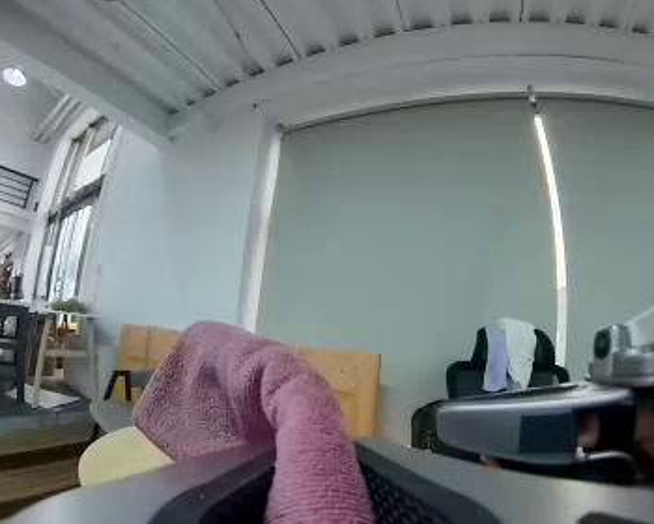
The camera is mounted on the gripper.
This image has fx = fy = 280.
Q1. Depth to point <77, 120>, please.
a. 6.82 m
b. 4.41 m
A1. b

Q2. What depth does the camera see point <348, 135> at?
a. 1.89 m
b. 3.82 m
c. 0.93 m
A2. a

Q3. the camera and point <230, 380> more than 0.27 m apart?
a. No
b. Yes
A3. a

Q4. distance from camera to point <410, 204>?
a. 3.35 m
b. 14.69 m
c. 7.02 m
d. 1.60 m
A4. d

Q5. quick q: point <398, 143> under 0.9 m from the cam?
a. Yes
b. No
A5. b

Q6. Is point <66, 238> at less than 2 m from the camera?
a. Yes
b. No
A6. b

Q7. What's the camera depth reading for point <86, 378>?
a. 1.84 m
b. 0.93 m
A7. a

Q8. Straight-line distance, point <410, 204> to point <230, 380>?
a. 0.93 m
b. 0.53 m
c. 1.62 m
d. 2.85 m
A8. c

